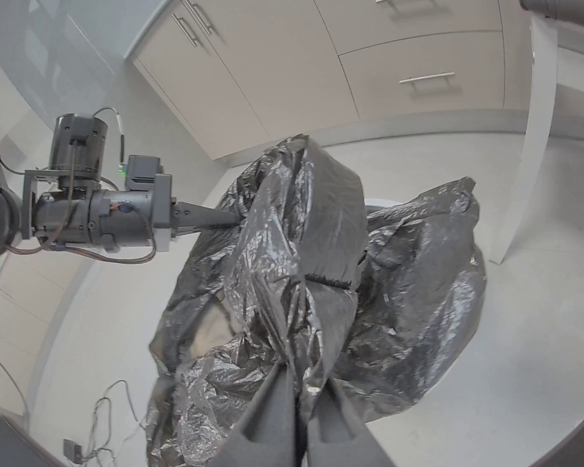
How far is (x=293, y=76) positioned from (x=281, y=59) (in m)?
0.066

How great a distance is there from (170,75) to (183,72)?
0.076 m

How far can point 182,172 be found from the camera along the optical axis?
0.965 metres

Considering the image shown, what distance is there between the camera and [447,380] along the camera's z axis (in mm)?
259

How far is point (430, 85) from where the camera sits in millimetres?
473

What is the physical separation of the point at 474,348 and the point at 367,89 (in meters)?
0.703

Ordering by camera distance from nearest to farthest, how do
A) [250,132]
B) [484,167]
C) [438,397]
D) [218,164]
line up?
[438,397] → [484,167] → [250,132] → [218,164]

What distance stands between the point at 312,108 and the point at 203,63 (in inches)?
17.29

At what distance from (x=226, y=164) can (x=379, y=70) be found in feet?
2.991

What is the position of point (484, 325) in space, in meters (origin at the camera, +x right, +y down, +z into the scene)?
(0.342, 0.157, 0.279)

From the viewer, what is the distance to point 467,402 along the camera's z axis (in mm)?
220

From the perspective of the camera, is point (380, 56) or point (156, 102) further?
point (156, 102)

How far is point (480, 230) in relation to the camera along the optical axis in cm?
38.0

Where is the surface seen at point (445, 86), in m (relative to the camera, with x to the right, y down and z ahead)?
(0.420, -0.417, 0.454)

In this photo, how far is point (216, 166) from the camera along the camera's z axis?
3.704 feet

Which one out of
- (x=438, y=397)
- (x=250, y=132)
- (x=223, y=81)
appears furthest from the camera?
(x=250, y=132)

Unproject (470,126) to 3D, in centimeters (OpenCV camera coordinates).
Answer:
(58.3, -36.2, 54.4)

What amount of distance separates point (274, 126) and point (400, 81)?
0.485 m

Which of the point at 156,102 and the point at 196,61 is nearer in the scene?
the point at 196,61

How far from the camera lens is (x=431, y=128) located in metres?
0.620

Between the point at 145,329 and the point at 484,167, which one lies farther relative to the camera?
the point at 145,329

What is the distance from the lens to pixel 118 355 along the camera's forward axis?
654 mm

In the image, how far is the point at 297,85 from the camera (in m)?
0.636
